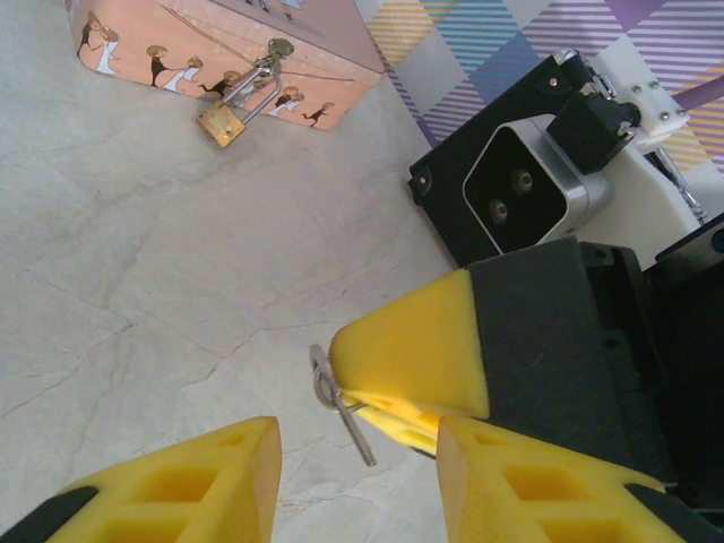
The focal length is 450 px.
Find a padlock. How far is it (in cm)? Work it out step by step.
Position in the image: (223, 119)
Edge pixels: (211, 134), (293, 47)
Size in pixels = √((293 - 211)² + (134 - 47)²) = 120 px
True size ≈ 9.3 cm
Depth = focal length · true size / size in pixels = 450 · 9.3 / 120 = 34.9 cm
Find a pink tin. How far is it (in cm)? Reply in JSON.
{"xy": [170, 34], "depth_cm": 30.0}
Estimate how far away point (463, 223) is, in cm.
48.3
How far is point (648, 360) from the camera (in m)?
0.109
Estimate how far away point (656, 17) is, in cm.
49.8
